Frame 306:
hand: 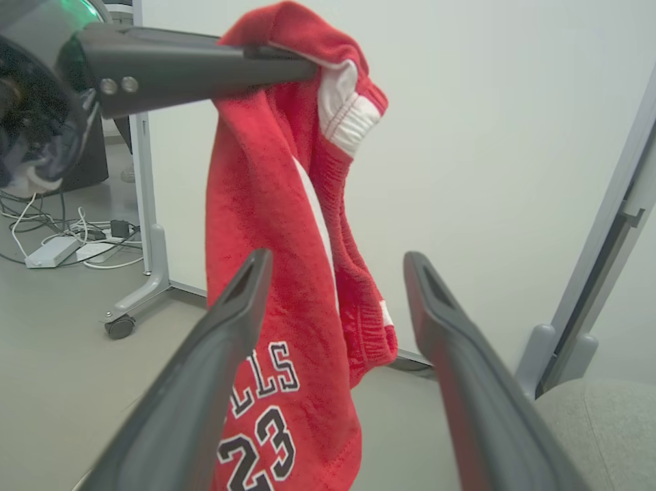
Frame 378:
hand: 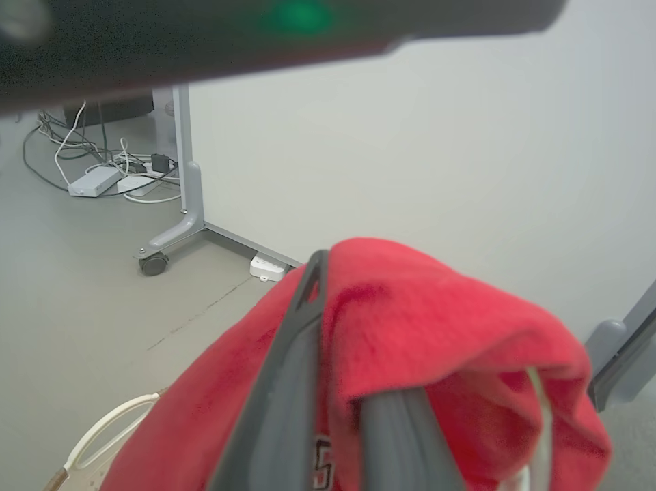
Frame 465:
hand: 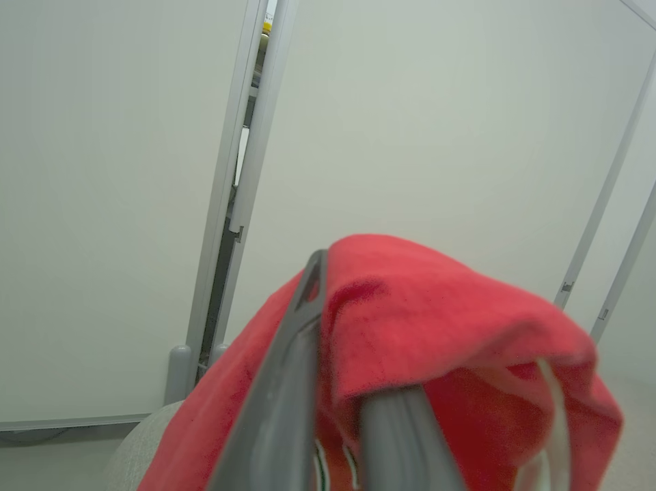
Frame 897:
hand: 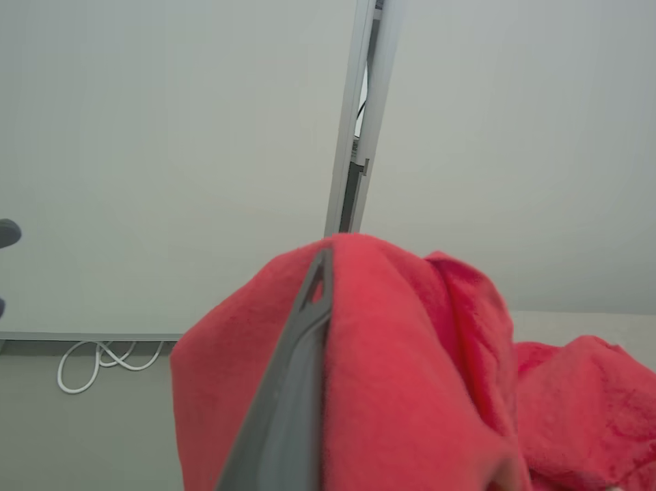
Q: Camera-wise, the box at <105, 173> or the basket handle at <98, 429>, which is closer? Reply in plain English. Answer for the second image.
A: Should be the basket handle.
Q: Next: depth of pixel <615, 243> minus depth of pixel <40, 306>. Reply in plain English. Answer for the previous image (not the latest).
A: Pixel <615, 243> is 46.8 centimetres farther back.
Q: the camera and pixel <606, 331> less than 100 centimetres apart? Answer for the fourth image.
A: Yes.
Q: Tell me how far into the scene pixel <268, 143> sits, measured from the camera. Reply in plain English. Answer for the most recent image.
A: 60.9 centimetres or so.
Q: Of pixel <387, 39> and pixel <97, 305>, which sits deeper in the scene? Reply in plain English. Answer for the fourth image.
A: It's pixel <97, 305>.
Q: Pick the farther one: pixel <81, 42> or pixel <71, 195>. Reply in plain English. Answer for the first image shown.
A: Pixel <71, 195> is further.
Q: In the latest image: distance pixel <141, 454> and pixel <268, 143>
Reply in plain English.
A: Best guess: 59.4 centimetres.
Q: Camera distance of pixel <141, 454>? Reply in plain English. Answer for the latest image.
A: Maybe 58.6 centimetres.
